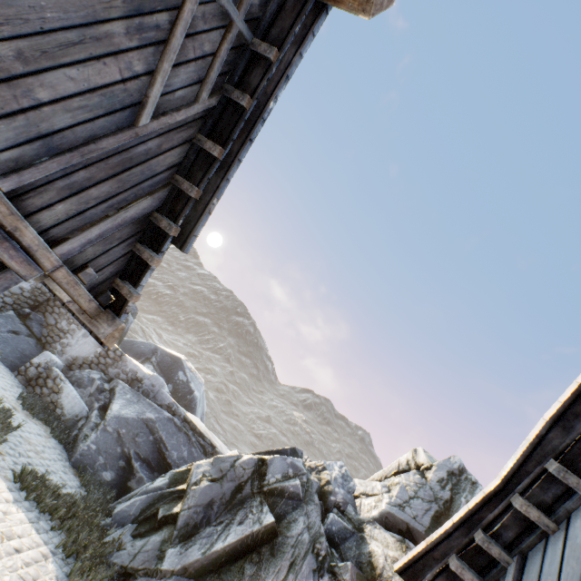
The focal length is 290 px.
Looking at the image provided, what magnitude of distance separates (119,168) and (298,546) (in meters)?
7.72

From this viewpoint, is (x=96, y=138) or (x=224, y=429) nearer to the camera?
(x=96, y=138)

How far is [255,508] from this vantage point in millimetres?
6902

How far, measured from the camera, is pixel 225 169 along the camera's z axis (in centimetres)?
266

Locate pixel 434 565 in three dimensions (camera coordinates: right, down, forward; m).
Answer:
(1.26, 2.41, 2.55)

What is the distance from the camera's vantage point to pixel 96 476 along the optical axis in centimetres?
866

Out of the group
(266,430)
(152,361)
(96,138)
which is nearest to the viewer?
(96,138)

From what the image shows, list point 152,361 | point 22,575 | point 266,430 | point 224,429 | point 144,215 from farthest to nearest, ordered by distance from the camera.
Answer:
point 266,430 > point 224,429 > point 152,361 > point 22,575 > point 144,215

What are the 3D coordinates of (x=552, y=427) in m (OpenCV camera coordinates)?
(2.03, 1.06, 2.25)

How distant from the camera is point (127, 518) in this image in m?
6.99

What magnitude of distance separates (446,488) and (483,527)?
658 centimetres

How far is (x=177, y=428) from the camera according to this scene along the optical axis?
1055cm

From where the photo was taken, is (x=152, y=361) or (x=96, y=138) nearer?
(x=96, y=138)

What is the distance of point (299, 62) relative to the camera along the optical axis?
2.52m

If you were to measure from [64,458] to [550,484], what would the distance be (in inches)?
437

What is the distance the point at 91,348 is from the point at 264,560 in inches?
410

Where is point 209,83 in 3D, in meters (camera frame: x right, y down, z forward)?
(-0.67, -1.71, 2.40)

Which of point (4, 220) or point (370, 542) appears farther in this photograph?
point (370, 542)

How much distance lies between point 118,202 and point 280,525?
304 inches

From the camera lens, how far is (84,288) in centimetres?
260

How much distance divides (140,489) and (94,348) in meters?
6.42

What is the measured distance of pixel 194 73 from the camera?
2.29 metres

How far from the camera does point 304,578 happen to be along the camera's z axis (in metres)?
5.70
